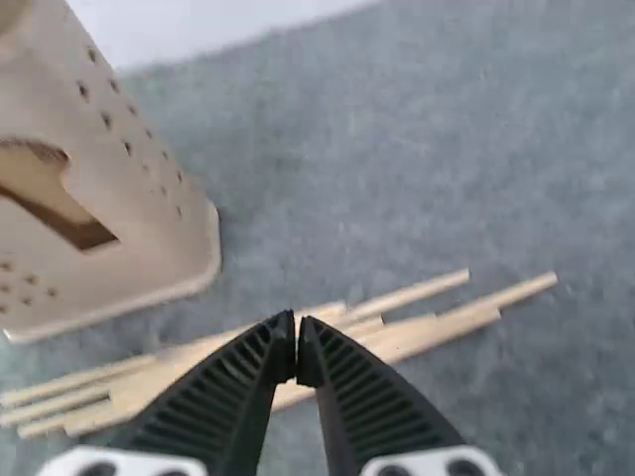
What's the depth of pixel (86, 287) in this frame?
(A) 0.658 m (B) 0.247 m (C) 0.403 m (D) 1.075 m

B

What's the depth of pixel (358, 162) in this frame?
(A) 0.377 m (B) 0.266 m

B

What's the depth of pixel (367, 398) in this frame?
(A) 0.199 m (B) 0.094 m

B

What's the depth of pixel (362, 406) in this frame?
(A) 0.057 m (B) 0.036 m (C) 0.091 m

C

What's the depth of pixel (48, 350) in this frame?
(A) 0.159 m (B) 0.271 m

B

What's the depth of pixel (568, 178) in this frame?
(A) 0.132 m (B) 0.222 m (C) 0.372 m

B

